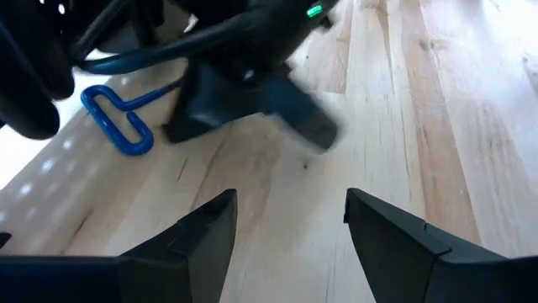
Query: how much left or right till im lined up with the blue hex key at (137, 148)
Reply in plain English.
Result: Relative to the jaws, the side-to-side position of the blue hex key at (137, 148) is 11cm to the left.
